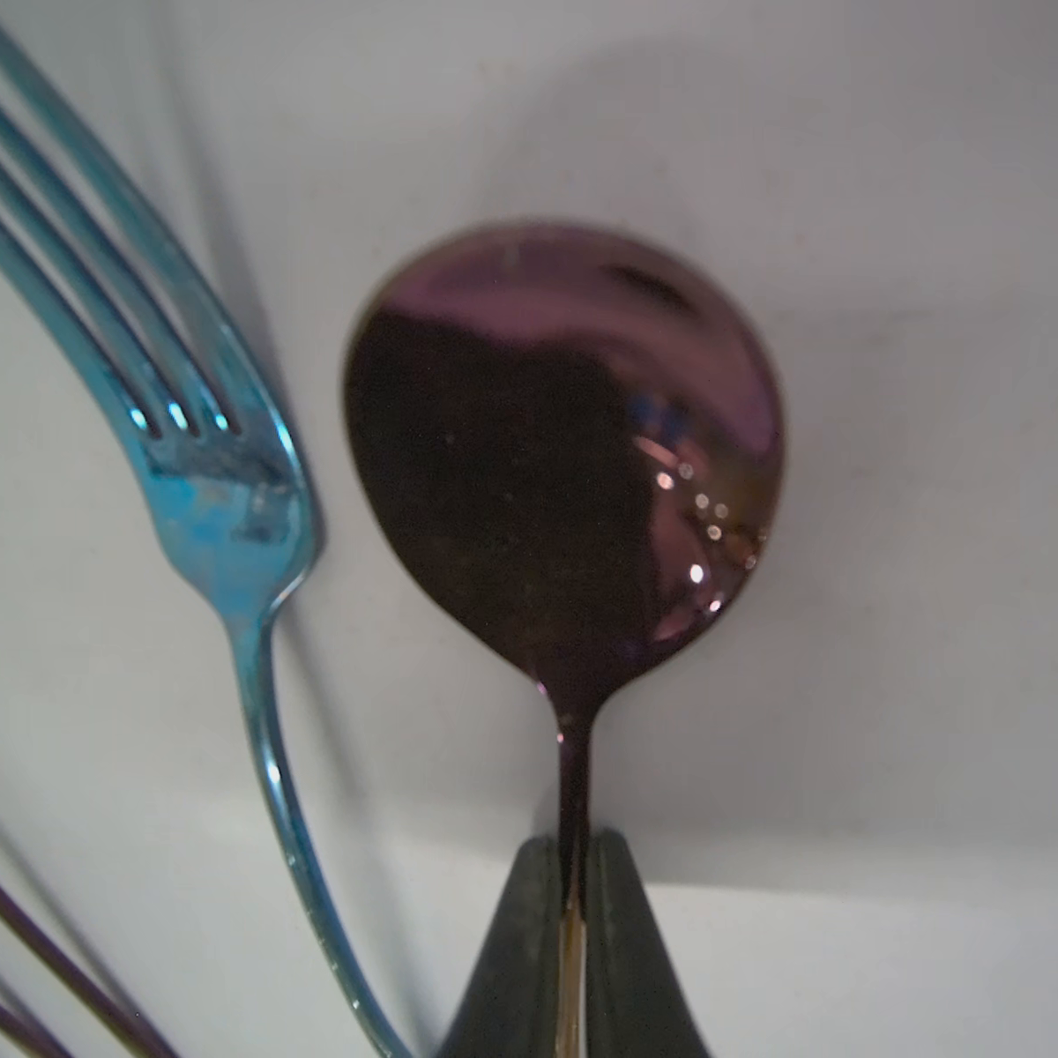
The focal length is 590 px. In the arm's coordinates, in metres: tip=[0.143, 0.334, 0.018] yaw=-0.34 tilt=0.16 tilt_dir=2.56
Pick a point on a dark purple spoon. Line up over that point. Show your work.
Dark purple spoon: pixel (555, 439)
Going straight down, the gripper lands at: (584, 867)
Gap right in the picture ≈ -0.002 m
Gap up in the picture ≈ 0.068 m
Picture right, in the arm's axes = (cos(yaw), sin(yaw)) = (cos(-0.34), sin(-0.34)) = (0.943, -0.333)
Picture up, in the arm's axes = (-sin(yaw), cos(yaw)) = (0.333, 0.943)
Move = gap right × picture right + gap up × picture up = -0.002 × (0.943, -0.333) + 0.068 × (0.333, 0.943) = (0.021, 0.065) m
Goal = tip + move = (0.143, 0.334) + (0.021, 0.065) = (0.164, 0.399) m
Length of the move = √(0.021² + 0.065²) = 0.068 m
Lined up before the move (within 0.02 m)? 0.068 ≥ 0.02, so no
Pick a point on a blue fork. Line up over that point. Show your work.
Blue fork: pixel (227, 512)
Going straight down, the gripper lands at: (584, 867)
Gap right in the picture ≈ -0.045 m
Gap up in the picture ≈ 0.056 m
Picture right, in the arm's axes = (cos(yaw), sin(yaw)) = (cos(-0.34), sin(-0.34)) = (0.943, -0.333)
Picture up, in the arm's axes = (-sin(yaw), cos(yaw)) = (0.333, 0.943)
Move = gap right × picture right + gap up × picture up = -0.045 × (0.943, -0.333) + 0.056 × (0.333, 0.943) = (-0.024, 0.068) m
Goal = tip + move = (0.143, 0.334) + (-0.024, 0.068) = (0.119, 0.402) m
Length of the move = √((-0.024)² + 0.068²) = 0.072 m
Lined up before the move (within 0.02 m)? 0.072 ≥ 0.02, so no
